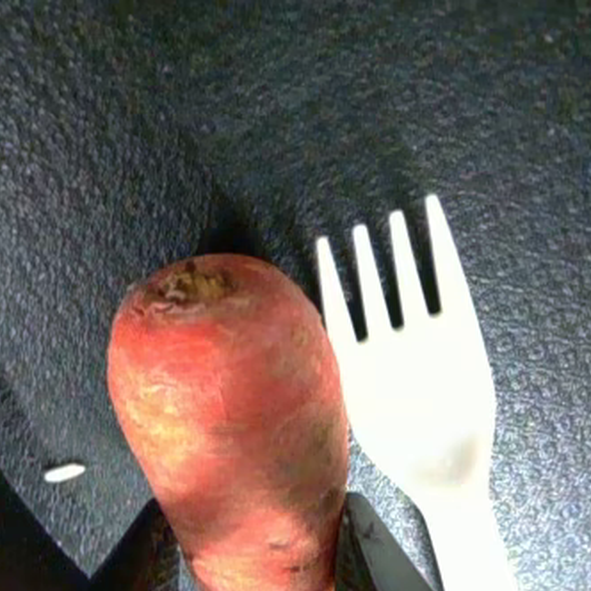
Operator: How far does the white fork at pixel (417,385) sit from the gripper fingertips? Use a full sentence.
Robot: The straight-line distance between the gripper tips and the white fork at pixel (417,385) is 36 mm.
